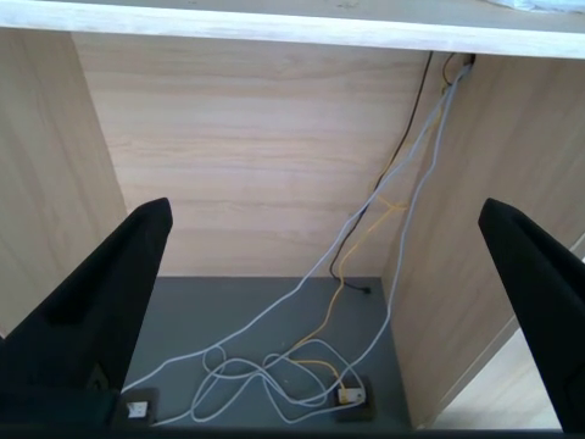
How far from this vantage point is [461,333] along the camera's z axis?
757 mm

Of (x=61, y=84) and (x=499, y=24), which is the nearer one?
(x=499, y=24)

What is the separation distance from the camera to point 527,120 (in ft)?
1.941

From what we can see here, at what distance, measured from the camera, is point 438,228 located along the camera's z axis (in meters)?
0.853

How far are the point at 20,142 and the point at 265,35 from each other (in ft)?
1.585

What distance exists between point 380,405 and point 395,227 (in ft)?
1.468

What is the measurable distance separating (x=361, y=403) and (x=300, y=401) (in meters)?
0.150

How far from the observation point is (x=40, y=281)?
664 millimetres

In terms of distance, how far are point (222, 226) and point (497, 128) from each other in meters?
0.668

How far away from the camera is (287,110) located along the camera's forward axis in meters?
0.840

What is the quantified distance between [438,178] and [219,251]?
59.7cm

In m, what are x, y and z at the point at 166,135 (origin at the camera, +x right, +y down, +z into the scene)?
(-0.261, -0.172, 0.867)

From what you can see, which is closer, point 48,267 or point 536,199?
point 536,199

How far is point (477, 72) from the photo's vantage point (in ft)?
2.376

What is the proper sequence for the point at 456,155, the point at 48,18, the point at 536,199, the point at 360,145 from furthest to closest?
the point at 360,145 > the point at 456,155 > the point at 536,199 > the point at 48,18

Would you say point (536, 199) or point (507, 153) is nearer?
point (536, 199)

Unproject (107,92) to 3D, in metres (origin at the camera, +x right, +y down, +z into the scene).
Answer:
(-0.349, -0.241, 0.794)

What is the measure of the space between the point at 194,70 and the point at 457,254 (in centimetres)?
60.3

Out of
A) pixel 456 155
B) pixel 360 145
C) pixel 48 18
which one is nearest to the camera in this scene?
pixel 48 18

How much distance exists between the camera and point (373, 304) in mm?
1158

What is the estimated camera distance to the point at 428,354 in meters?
0.889

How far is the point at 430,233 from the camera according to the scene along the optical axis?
0.886m

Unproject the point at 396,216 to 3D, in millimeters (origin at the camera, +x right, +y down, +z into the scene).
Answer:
(269, -4, 1052)
